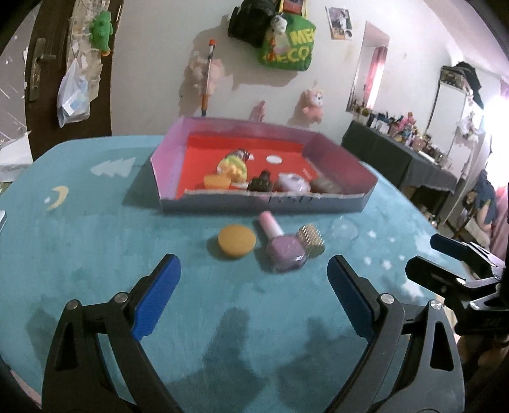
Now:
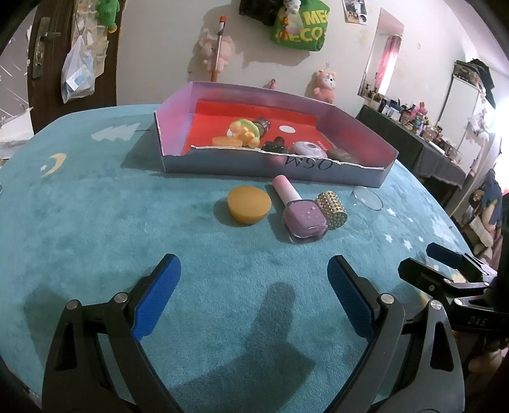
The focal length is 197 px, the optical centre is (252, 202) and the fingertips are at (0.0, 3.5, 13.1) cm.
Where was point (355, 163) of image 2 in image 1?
[335, 192]
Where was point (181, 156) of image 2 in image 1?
[176, 199]
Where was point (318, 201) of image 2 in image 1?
[298, 235]
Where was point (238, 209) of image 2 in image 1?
[228, 246]
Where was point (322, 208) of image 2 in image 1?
[301, 241]
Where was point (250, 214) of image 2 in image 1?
[238, 249]
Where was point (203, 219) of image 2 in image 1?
[197, 255]
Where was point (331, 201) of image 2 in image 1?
[309, 234]
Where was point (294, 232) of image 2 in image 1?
[276, 264]
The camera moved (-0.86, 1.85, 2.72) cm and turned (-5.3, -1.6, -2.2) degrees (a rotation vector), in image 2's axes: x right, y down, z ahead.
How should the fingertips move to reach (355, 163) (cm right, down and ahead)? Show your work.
In image 1: (335, 192)
Lens distortion: too large to triangulate
Depth by eye ≈ 27.0 cm
Right of the camera ≈ 15.8 cm
Down from the camera ≈ -6.1 cm
From the fingertips = (right, down, depth) - fingertips = (15.8, -6.1, 27.0) - (0.0, 3.5, 13.1) = (15.8, -9.6, 13.9) cm
If I closed now, would that point be between the fingertips? no
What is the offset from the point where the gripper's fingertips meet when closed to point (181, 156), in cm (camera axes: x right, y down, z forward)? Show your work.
In image 1: (176, 199)
Lens distortion: too large to triangulate
Depth by eye ≈ 17.8 cm
Right of the camera ≈ -6.9 cm
Down from the camera ≈ -4.5 cm
From the fingertips = (right, down, depth) - fingertips = (-6.9, -4.5, 17.8) - (0.0, 3.5, 13.1) = (-6.9, -8.0, 4.7) cm
If I closed now, would that point be between the fingertips? no
